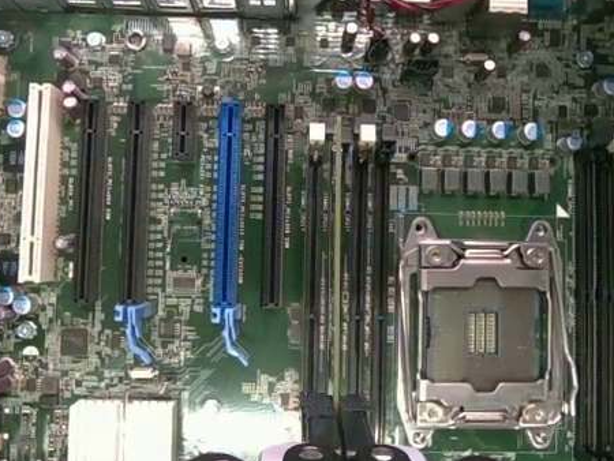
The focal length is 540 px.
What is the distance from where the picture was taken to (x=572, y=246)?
24.9 cm

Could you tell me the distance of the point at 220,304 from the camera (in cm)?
23.3

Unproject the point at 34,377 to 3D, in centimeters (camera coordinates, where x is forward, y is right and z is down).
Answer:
(23.9, -12.1, 6.5)

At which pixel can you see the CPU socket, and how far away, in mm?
[483,334], 243 mm

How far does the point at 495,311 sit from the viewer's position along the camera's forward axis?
0.244 m

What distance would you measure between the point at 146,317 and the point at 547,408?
18.4cm

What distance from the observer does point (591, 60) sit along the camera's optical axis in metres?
0.250

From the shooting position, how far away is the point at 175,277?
242mm

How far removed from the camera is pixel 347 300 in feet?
0.797

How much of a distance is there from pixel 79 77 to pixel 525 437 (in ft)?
0.858

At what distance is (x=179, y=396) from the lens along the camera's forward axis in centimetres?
24.1

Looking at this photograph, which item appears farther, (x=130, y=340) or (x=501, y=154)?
(x=501, y=154)

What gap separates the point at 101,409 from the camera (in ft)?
0.763

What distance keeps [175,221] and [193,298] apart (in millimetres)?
35

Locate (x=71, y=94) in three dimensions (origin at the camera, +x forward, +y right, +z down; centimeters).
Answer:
(23.4, -10.4, -6.0)

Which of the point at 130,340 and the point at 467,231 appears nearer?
the point at 130,340

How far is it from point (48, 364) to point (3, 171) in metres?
0.089
